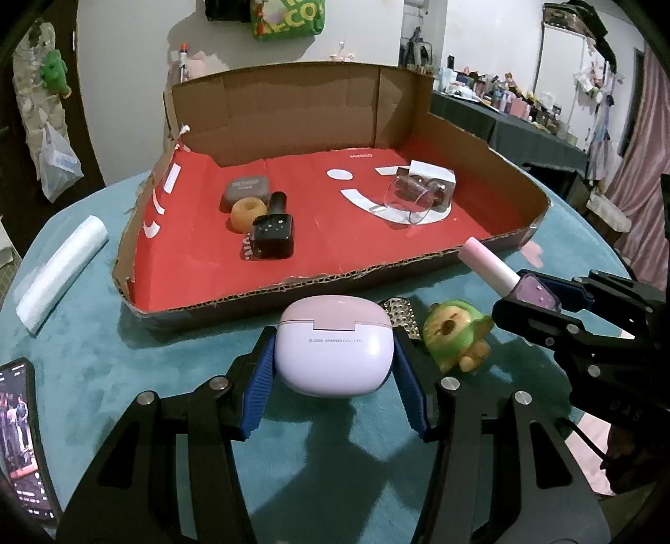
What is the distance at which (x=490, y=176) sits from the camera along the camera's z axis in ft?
0.827

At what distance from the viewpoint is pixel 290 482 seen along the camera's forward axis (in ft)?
0.324

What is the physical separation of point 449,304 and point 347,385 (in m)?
0.090

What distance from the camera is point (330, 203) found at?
26.1cm

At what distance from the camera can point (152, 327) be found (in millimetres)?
132

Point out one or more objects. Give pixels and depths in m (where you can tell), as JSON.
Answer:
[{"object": "dark counter", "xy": [523, 126], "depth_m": 0.862}, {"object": "lit phone", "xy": [21, 435]}, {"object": "white roll", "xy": [63, 268]}, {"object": "table", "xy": [104, 347]}, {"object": "black bottle", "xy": [272, 234], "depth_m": 0.195}, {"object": "clear box", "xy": [435, 184]}]

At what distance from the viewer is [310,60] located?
38.71 inches

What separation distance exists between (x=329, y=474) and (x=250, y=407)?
7.4 centimetres

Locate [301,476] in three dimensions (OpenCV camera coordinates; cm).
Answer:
(-1.6, 10.9, 10.2)

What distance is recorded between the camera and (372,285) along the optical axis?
18.0 cm

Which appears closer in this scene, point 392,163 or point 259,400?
point 259,400

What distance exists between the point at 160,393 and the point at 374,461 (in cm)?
13.5

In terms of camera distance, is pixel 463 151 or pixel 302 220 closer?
pixel 302 220

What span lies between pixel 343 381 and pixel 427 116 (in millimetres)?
384

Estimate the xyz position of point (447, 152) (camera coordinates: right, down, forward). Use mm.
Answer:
(162, -161, 312)

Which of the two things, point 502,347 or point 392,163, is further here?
point 392,163

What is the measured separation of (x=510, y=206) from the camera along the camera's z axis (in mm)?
236

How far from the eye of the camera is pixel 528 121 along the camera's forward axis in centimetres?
111.6
